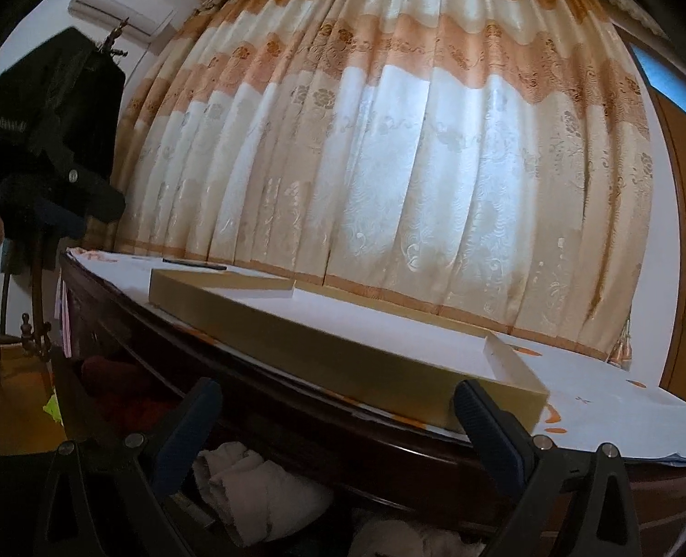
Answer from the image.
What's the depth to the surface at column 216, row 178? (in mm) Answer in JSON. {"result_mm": 864}
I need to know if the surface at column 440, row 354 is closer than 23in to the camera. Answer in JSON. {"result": true}
